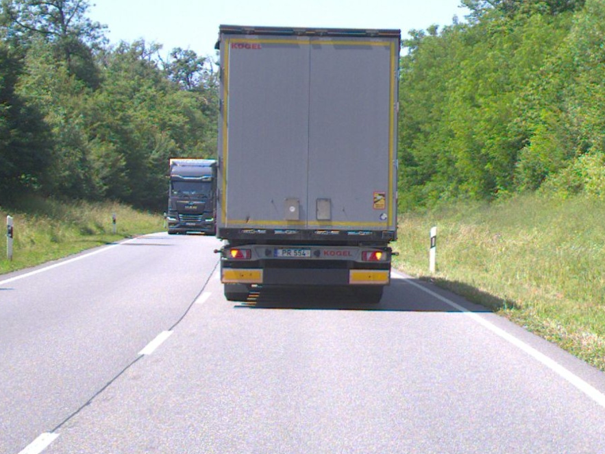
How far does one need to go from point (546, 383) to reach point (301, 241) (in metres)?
16.3

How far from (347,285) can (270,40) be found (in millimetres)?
3724

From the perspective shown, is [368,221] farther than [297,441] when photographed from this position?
Yes

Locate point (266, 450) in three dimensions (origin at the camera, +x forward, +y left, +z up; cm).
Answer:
(1448, 22, -136)

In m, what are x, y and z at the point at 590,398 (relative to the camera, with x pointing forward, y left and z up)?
(18.53, -2.28, -1.35)

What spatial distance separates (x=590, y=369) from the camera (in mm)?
21826

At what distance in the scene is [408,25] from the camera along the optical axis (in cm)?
3239

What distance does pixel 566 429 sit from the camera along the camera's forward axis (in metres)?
16.0

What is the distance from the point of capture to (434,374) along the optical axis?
20.6m

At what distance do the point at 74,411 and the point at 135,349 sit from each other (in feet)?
22.4

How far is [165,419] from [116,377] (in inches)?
142

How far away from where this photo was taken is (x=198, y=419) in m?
16.6

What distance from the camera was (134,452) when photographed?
14295mm

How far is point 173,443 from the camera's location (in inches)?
583

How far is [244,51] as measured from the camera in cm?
3248

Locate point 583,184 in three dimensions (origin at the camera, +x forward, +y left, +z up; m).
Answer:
(78.63, -9.44, 1.42)

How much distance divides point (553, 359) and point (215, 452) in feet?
30.9

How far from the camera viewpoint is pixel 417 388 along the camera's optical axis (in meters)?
19.5

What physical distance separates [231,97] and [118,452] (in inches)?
723
